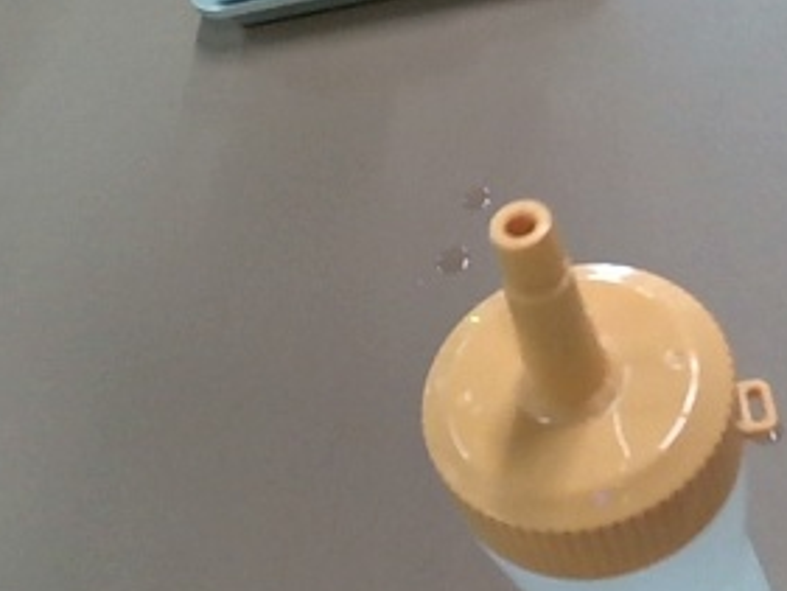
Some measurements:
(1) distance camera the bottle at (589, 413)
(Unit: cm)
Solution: 16.9 cm.
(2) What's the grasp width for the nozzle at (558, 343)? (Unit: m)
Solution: 0.010 m.
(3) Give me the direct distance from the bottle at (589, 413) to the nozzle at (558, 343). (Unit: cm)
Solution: 1.4 cm.
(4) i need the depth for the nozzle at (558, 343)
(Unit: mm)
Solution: 162 mm.
